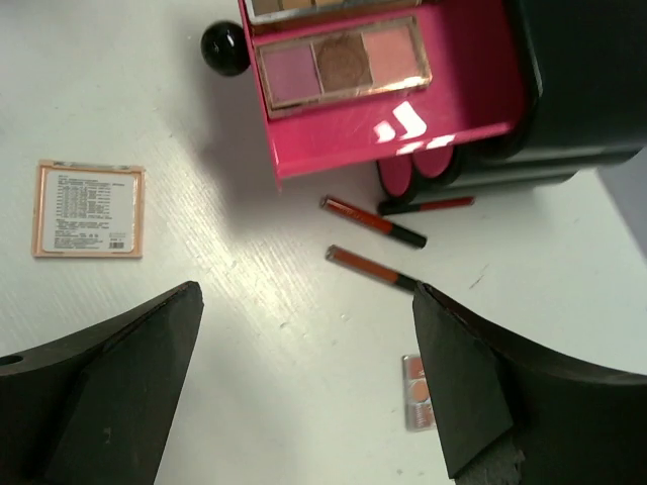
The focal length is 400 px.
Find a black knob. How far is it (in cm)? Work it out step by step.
Position in the image: (224, 46)
Edges: (201, 53), (246, 44)
Size in pixels = √((246 - 201)² + (53 - 44)²) = 46 px
Physical size ≈ 2.6 cm
Distance = focal length × physical size / size in pixels = 400 × 2.6 / 46 = 22.6 cm
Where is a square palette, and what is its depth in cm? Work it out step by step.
Position in the image: (89, 209)
Edges: (86, 258), (91, 165)
Size in pixels = √((91 - 86)² + (258 - 165)²) = 93 px
Physical size ≈ 7.1 cm
Distance = focal length × physical size / size in pixels = 400 × 7.1 / 93 = 30.5 cm
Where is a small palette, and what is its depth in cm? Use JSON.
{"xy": [416, 393], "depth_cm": 35.6}
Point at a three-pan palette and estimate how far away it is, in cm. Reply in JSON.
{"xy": [345, 63], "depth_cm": 24.5}
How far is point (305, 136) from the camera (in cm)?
24.5
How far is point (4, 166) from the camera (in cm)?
28.0
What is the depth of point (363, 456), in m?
0.336
